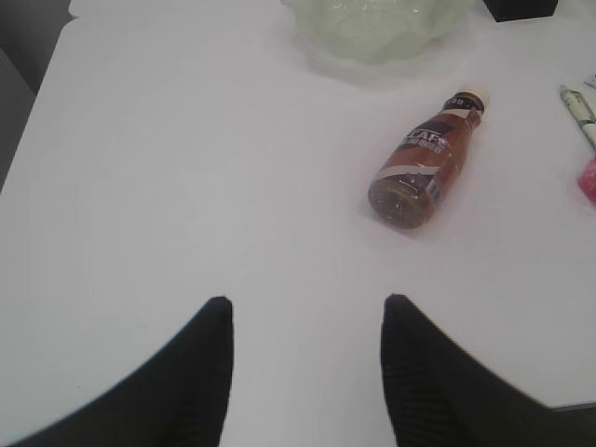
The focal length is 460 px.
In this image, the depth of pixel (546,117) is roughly 47.2 centimetres.
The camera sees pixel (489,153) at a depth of 45.0 centimetres.
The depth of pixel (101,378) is 34.5 centimetres.
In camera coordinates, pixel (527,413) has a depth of 7.0 centimetres.
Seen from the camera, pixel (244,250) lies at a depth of 40.3 centimetres.
